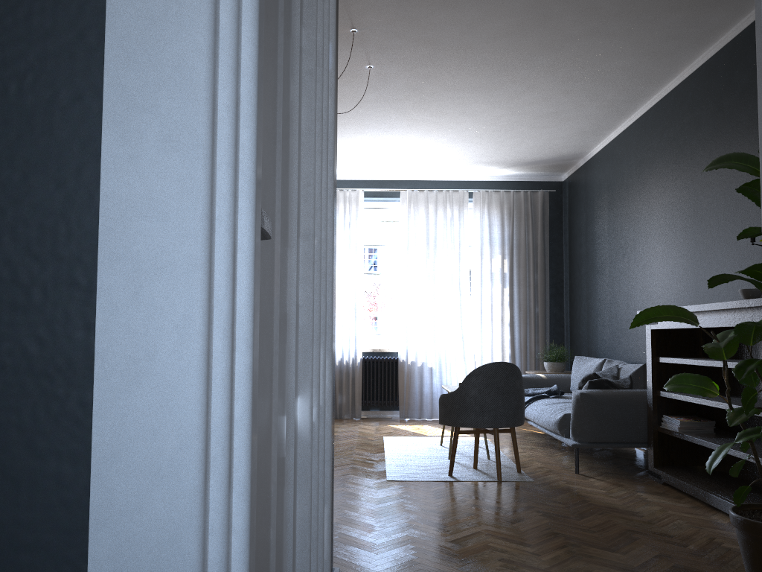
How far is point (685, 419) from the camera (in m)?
4.33
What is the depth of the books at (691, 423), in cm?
434.3
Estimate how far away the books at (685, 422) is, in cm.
434.1
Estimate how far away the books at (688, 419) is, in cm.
434.1
